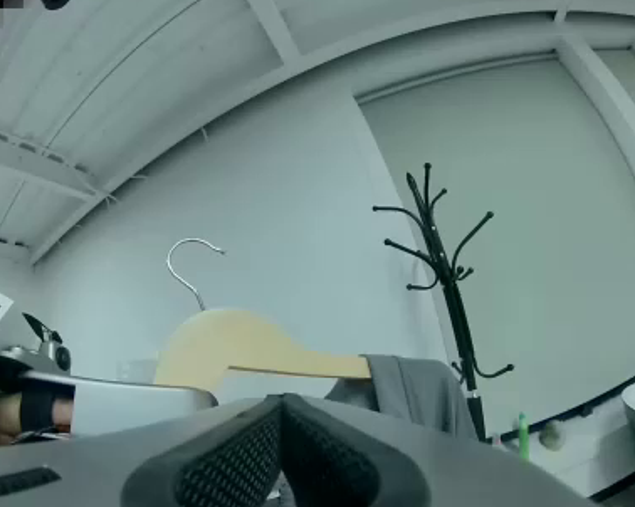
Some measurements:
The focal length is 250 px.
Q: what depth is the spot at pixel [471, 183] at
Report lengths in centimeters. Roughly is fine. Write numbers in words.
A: one hundred twenty-three centimetres
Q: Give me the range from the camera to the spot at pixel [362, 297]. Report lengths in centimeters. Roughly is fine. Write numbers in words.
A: one hundred eleven centimetres
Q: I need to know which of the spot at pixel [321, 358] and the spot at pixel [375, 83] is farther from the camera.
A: the spot at pixel [375, 83]
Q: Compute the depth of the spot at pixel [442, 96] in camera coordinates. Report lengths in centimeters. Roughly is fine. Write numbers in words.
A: one hundred thirty-six centimetres
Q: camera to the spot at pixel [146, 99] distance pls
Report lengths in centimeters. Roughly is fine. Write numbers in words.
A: one hundred twenty-nine centimetres
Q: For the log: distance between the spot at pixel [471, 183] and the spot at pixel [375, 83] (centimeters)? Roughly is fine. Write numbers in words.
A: eighty-two centimetres
